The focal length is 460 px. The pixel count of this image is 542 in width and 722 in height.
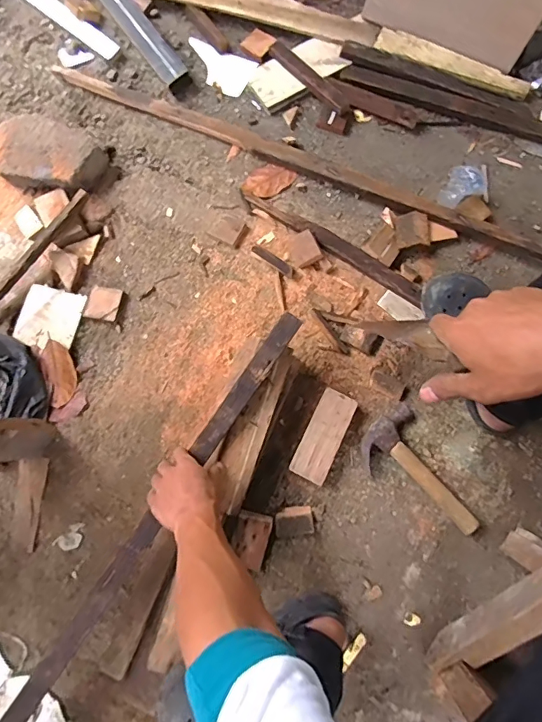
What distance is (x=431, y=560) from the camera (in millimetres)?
774

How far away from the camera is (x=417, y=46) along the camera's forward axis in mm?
871

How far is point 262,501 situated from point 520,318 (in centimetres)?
57.3

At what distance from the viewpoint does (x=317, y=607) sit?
740 millimetres

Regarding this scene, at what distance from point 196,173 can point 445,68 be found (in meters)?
0.549

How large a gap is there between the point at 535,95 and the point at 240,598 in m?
1.053

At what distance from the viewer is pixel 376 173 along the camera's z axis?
2.864ft

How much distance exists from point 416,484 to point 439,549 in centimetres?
10.5

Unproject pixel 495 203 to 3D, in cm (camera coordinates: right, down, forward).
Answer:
(43.9, -30.9, 85.8)

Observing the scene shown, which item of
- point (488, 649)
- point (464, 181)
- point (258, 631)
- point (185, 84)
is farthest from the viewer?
point (185, 84)

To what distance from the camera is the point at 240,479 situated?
0.728m

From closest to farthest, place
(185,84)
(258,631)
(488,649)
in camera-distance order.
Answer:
(258,631), (488,649), (185,84)

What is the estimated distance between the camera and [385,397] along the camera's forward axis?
2.670 feet

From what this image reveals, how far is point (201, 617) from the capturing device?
367mm

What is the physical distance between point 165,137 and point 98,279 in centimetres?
32.6

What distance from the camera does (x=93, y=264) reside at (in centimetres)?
89.6

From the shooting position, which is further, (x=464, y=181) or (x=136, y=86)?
(x=136, y=86)

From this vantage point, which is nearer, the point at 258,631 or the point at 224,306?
the point at 258,631

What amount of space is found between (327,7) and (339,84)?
244mm

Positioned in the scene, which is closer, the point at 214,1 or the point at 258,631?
the point at 258,631

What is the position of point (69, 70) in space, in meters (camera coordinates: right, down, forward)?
(-0.429, -0.620, 0.938)

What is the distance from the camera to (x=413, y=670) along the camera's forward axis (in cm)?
75.3

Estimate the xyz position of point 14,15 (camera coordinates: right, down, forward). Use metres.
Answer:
(-0.571, -0.771, 0.973)
